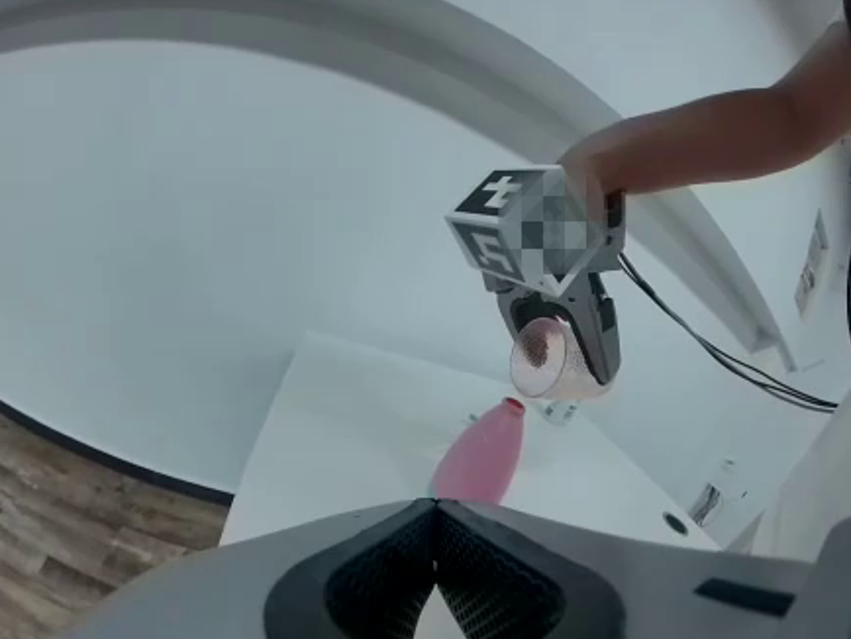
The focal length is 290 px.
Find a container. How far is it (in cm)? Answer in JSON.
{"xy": [479, 451], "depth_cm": 29.7}
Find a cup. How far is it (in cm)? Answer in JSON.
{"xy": [548, 355], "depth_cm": 28.3}
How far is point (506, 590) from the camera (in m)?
0.064
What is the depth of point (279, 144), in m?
0.516
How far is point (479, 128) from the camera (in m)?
0.585
